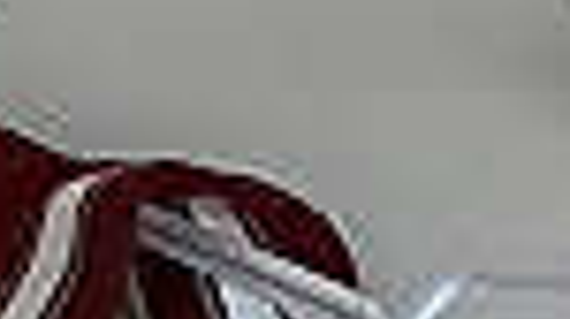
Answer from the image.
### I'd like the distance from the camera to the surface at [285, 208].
The surface at [285, 208] sits about 18.9 centimetres away.

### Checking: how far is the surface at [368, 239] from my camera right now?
About 21.3 centimetres.

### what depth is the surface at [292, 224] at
Looks like 19.1 centimetres.

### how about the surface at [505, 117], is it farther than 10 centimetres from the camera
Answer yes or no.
Yes.

